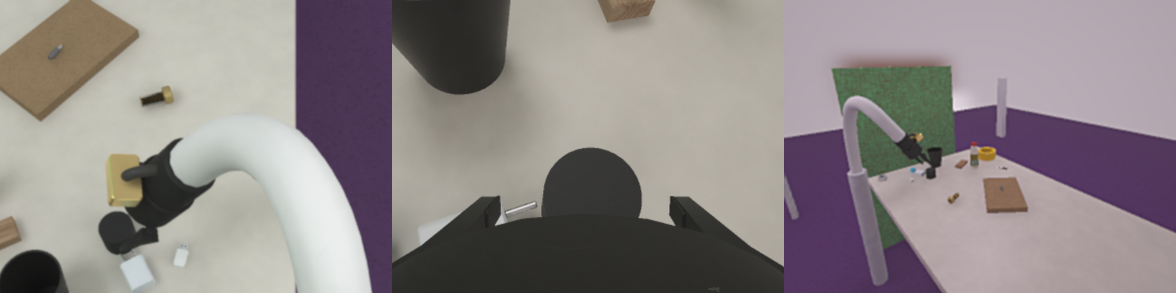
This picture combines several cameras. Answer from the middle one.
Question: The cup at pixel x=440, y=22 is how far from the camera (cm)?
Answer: 14.2

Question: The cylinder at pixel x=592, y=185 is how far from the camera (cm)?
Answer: 16.8

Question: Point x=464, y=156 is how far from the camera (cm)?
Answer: 20.6

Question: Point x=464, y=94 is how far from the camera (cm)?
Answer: 22.1

